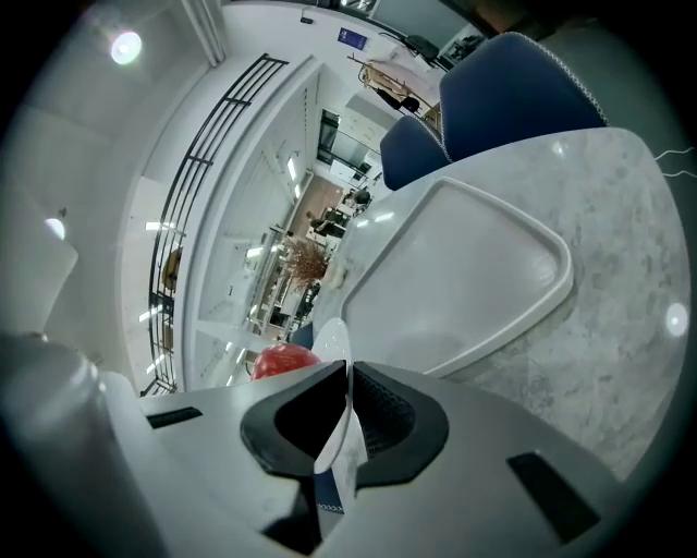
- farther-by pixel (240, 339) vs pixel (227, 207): 0.5 metres
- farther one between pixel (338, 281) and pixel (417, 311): Pixel (338, 281)
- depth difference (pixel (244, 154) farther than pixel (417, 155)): 1.3 metres
